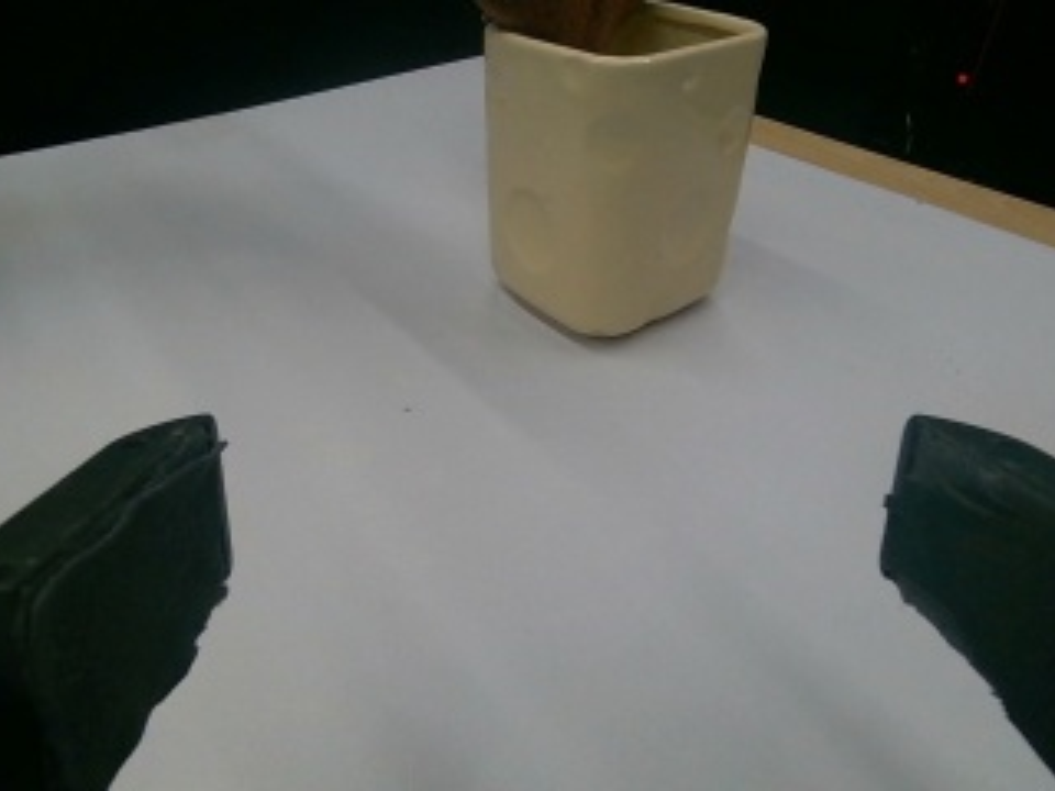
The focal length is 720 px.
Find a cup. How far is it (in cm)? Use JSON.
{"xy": [618, 126], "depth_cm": 23.2}
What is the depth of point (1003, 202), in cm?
42.8
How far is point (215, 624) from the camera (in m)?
0.195
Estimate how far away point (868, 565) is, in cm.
20.2
